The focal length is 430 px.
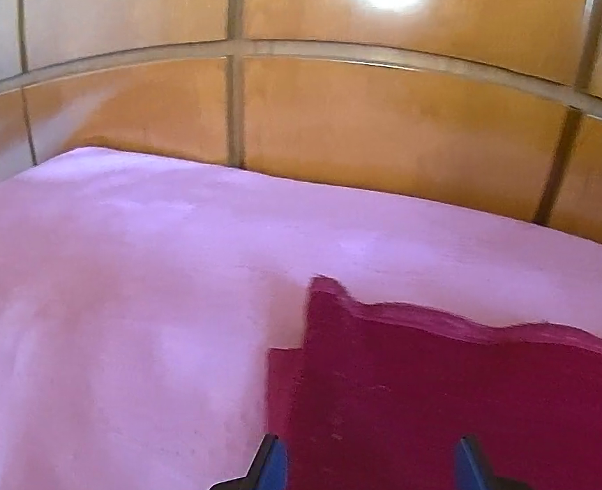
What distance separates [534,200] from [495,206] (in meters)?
0.049

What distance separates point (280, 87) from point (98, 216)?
24.0cm

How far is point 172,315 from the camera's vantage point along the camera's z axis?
26.5 centimetres

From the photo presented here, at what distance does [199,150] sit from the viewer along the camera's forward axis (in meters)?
0.536

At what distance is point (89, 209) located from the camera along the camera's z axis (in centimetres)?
40.7

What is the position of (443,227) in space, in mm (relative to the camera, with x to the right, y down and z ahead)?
(137, -20, 403)

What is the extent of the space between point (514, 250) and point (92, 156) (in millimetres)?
533

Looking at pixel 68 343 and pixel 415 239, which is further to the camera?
pixel 415 239

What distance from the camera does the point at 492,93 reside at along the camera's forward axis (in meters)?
0.411

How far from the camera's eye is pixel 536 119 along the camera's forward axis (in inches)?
16.06

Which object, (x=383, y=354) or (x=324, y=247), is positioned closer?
(x=383, y=354)

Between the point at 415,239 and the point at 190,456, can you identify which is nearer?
the point at 190,456

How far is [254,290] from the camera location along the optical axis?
289 millimetres

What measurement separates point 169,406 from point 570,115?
466 millimetres

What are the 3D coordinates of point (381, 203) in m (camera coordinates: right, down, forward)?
(0.083, -0.045, 0.443)

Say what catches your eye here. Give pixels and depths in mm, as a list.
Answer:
- glossy wooden panelled wall [372,105]: 458 mm
- pink bedspread [58,363]: 225 mm
- dark red garment [547,433]: 172 mm

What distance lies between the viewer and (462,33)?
15.29 inches

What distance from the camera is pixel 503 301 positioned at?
30.3 cm
